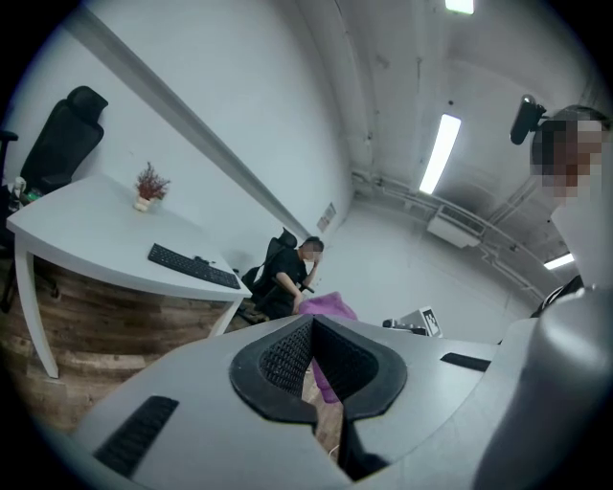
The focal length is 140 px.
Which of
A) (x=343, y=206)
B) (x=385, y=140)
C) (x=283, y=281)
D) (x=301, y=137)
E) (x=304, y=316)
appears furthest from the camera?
(x=343, y=206)

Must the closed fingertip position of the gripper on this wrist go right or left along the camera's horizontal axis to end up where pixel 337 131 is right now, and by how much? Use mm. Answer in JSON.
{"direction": "right", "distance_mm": 420}

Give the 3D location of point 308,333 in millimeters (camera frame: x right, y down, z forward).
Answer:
(-1, 65, 96)

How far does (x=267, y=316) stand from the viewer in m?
1.215

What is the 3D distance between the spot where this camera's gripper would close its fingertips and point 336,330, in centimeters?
2.9

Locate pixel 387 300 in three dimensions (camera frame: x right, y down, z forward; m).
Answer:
(1.439, 1.048, 2.404)

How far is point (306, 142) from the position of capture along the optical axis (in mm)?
1575

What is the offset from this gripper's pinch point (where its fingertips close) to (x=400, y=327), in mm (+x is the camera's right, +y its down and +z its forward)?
(153, 94, 101)

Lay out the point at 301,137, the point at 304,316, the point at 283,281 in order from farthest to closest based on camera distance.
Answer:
the point at 301,137
the point at 283,281
the point at 304,316

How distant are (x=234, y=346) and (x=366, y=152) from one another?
8.961 ft

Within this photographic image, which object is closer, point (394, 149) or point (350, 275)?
point (394, 149)

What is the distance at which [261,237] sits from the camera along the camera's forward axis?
1915 mm

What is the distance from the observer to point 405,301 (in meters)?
2.290

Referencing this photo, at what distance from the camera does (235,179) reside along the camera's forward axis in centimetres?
129.7

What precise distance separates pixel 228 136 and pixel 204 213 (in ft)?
2.420

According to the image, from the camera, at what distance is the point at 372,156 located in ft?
6.775

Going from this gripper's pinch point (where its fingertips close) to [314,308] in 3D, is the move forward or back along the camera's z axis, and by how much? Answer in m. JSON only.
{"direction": "forward", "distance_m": 0.089}

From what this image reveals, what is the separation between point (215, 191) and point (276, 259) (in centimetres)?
89.0

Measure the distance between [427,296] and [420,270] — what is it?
20.39 inches

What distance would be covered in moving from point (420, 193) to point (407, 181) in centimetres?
40.7

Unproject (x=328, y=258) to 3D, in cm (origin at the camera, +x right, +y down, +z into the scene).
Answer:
(40.0, 31.2, 314.7)

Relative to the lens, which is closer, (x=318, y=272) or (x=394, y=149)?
(x=394, y=149)

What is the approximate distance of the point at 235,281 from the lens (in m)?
0.700

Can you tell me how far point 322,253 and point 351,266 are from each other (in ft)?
5.335

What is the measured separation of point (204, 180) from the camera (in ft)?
3.508

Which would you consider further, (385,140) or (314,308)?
(385,140)

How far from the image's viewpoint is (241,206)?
58.84 inches
